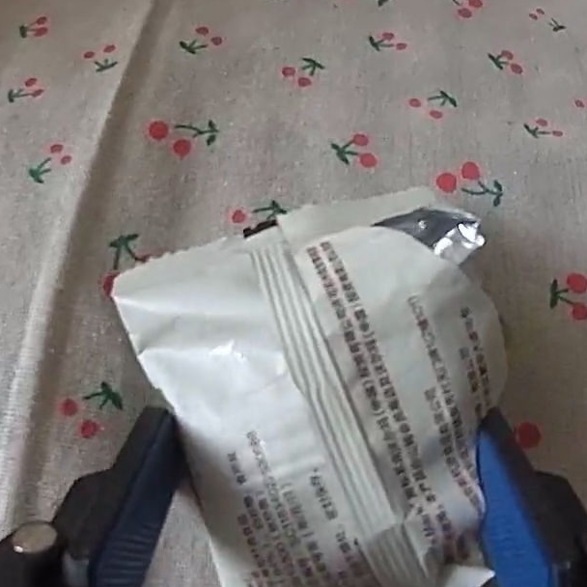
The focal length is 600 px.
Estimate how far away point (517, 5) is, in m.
0.197
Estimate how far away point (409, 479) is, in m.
0.103
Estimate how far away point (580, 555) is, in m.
0.071
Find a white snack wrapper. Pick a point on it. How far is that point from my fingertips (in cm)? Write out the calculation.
Where the fingertips would meet: at (317, 427), depth ≈ 13.1 cm
White snack wrapper: at (324, 360), depth ≈ 10.8 cm
Forward = object depth - fingertip depth = 10.8 - 13.1 = -2.3 cm
Right of the fingertips ≈ 0.1 cm
Down from the fingertips ≈ -1.9 cm
Distance = √(forward² + right² + down²) = √((-2.3)² + 0.1² + (-1.9)²) = 3.0 cm
